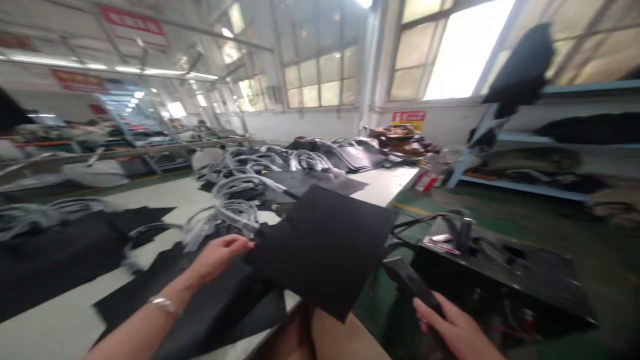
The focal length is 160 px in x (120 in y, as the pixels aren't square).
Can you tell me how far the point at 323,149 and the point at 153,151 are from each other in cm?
141.2

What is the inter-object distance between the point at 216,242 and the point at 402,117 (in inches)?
129.13

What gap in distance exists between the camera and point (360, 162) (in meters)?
1.157

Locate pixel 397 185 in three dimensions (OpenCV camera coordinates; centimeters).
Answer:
(44.3, 2.6, 92.1)

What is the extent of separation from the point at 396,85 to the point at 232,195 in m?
2.894

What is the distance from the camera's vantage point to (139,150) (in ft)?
4.398

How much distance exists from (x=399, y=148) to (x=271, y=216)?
6.096 feet

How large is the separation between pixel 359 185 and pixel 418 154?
1.361 meters

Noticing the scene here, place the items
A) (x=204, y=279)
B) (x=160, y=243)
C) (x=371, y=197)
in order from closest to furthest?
1. (x=204, y=279)
2. (x=160, y=243)
3. (x=371, y=197)

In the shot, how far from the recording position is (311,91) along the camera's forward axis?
11.861 ft

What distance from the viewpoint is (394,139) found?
2034 millimetres

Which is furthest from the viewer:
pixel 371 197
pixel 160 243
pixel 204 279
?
pixel 371 197

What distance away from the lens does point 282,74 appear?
381.0 cm

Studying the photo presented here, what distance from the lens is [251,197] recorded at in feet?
2.564

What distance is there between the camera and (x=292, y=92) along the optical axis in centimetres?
394.4

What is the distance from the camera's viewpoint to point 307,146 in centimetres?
132.7

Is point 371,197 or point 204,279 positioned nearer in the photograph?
point 204,279

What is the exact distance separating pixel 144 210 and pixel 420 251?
1.298 metres

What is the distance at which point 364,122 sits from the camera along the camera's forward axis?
140.7cm

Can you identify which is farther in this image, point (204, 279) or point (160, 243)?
point (160, 243)

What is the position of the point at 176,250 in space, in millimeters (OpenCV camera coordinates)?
(-435, 273, 470)

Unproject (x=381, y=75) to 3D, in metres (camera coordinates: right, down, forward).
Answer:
(0.889, -2.102, 2.330)
